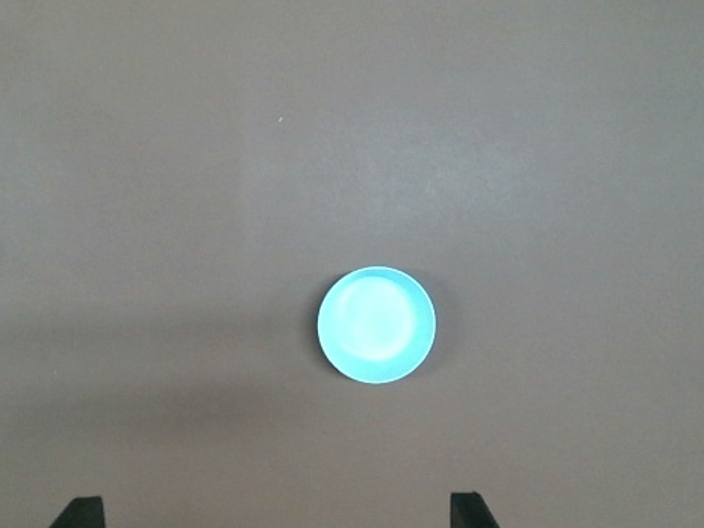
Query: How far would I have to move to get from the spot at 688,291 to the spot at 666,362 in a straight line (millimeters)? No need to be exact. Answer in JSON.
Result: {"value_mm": 81}
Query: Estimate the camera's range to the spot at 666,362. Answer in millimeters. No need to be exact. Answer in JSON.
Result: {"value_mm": 659}
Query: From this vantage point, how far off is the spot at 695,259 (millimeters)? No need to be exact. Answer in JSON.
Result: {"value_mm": 654}
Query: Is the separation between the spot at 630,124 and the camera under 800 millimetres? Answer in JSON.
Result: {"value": true}
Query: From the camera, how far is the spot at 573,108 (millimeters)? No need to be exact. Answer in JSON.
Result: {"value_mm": 639}
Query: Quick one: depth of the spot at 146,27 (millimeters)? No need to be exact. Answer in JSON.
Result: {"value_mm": 611}
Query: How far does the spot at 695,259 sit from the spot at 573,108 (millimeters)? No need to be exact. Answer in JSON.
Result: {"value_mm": 212}
